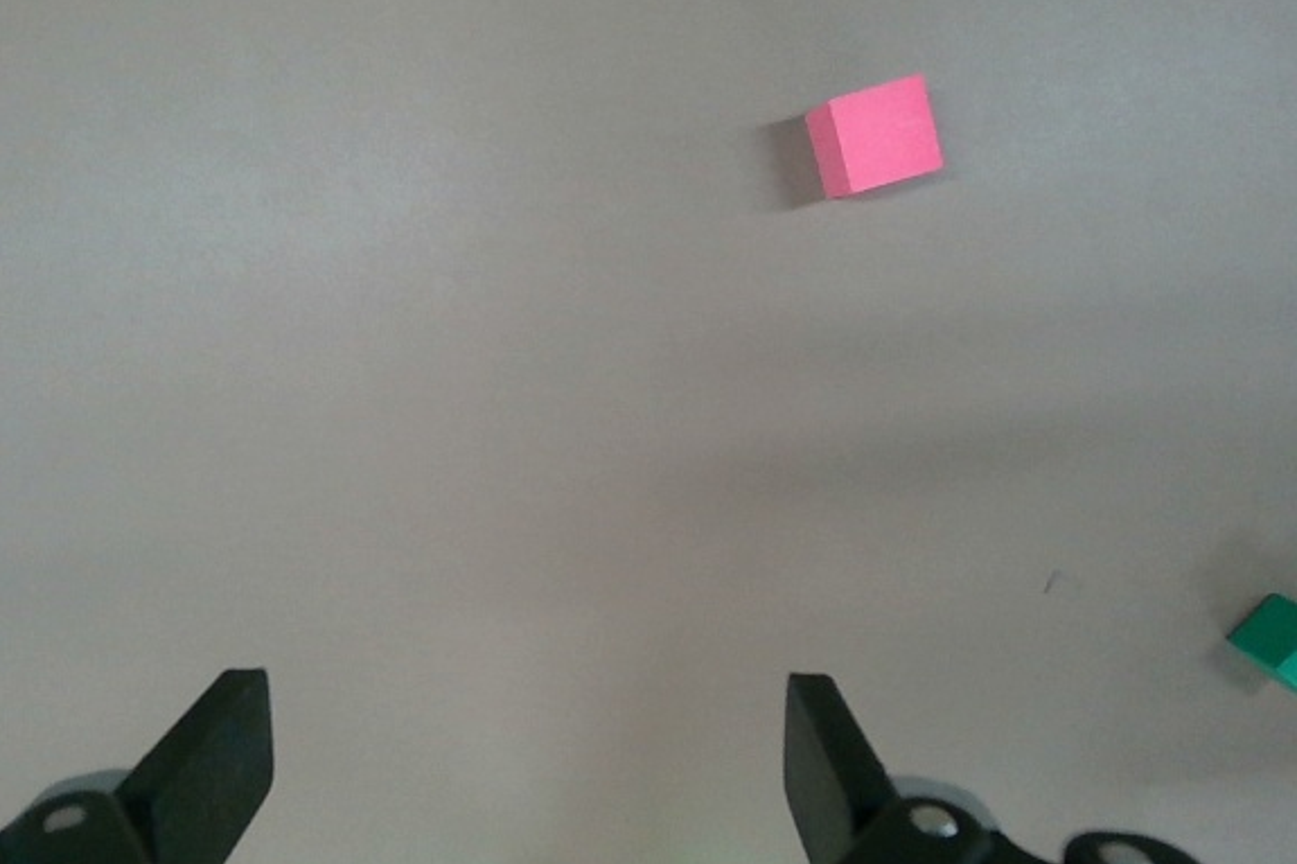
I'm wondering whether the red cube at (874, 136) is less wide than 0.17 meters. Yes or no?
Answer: yes
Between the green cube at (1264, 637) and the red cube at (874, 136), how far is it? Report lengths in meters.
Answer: 0.467 meters
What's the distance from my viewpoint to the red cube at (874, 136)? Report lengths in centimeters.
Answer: 53.3 centimeters
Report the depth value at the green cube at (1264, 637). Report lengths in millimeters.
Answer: 626 millimeters
